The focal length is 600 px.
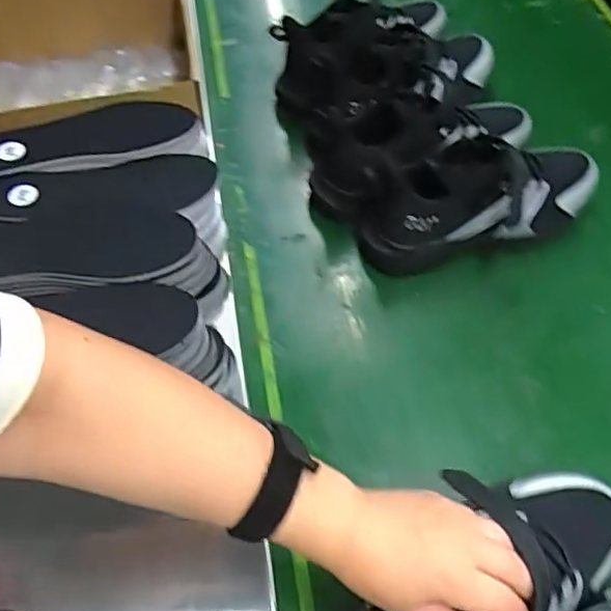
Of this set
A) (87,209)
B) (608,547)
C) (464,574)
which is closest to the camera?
(464,574)

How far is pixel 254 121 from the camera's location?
72.7 cm

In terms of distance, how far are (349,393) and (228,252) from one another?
18.5 cm

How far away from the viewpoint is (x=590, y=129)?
2.309 ft

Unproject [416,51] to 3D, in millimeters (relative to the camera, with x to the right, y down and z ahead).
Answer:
(125, -285, 674)

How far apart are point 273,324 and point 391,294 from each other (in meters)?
0.12

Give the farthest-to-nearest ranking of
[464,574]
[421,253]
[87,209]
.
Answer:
[421,253], [87,209], [464,574]

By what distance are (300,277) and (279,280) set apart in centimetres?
2.1

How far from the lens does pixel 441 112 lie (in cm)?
58.8

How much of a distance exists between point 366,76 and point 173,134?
8.66 inches

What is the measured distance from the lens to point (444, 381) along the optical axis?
55.2 centimetres

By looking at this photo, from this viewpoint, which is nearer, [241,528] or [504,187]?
[241,528]

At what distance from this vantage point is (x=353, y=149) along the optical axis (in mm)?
593

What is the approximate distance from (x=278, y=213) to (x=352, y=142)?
0.352 ft

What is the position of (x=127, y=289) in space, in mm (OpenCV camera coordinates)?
(-132, -12, 444)

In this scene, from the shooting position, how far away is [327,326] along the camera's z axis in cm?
57.9

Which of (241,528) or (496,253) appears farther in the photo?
(496,253)

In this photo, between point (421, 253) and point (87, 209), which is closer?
point (87, 209)

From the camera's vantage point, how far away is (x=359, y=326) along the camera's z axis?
1.898 ft

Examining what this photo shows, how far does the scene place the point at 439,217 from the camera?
0.56 meters

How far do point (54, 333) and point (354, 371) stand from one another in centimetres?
33.0

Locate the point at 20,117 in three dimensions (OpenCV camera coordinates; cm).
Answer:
(-26.1, -17.2, 54.7)

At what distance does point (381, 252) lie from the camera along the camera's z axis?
578mm
